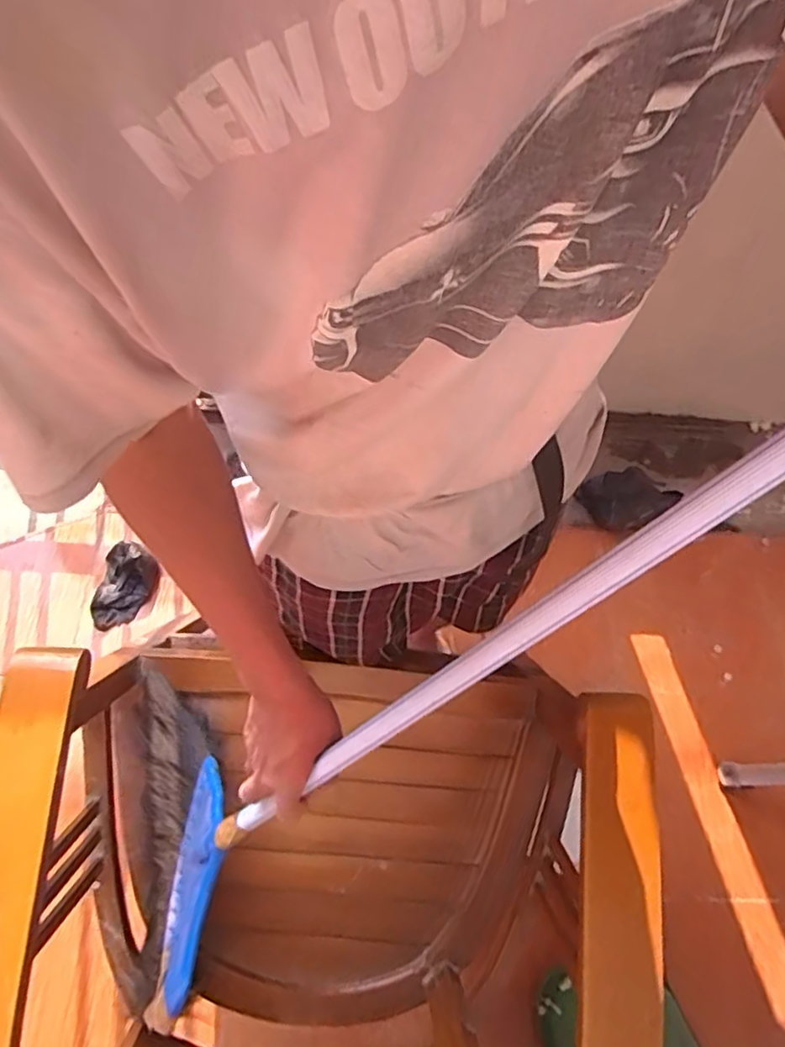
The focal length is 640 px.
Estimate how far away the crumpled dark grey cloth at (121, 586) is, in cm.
141.6
